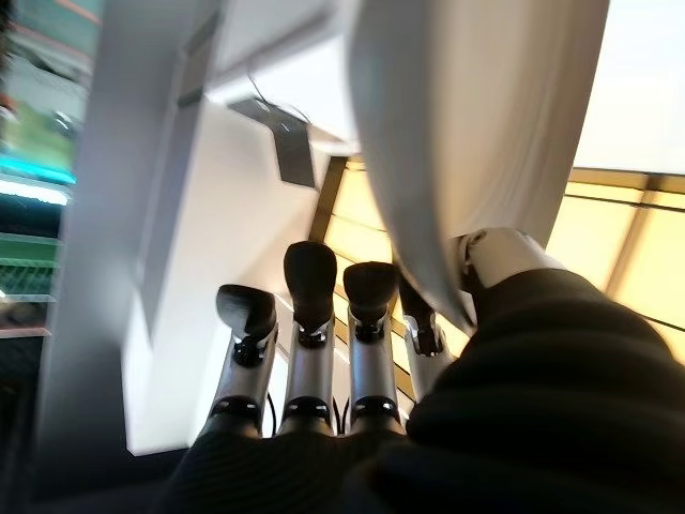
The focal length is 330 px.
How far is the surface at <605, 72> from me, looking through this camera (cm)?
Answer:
41.8 cm.
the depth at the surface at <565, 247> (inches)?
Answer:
28.4 in.
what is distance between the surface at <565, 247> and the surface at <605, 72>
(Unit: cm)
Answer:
40.3 cm.
